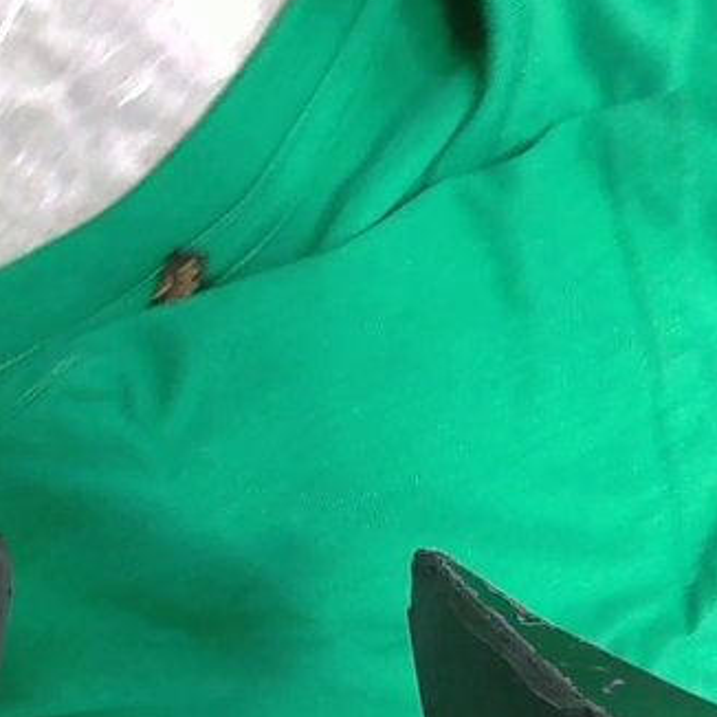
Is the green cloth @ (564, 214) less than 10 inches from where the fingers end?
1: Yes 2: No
1

